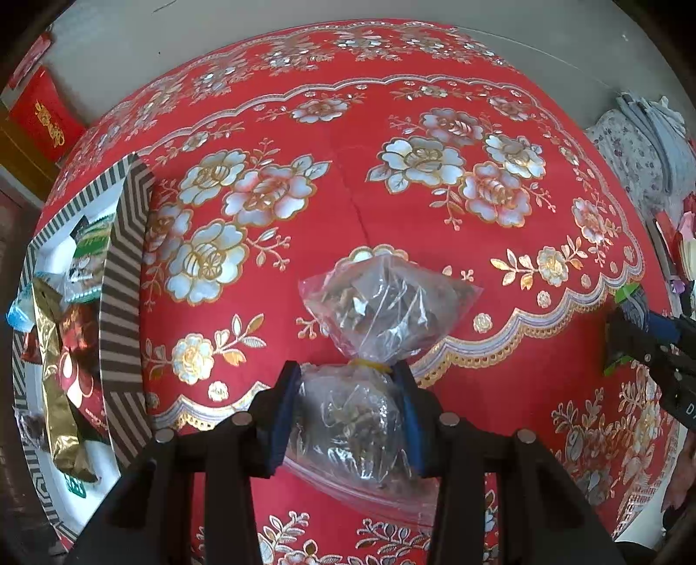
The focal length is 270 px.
Which is the closer of the two, pixel <423, 77> or the red cloth at pixel <390, 196>?
Answer:
red cloth at pixel <390, 196>
How far away from the viewer does pixel <528, 272> sit (centimetres)?
Answer:
13.8
Distance between the red cloth at pixel <390, 196> and the striped box at pixel <124, 277> please
(in centimetres)
Answer:
17.9
Is pixel <331, 258> in front of pixel <417, 437>, as seen from the camera? Reply YES or NO.
Answer:
NO.
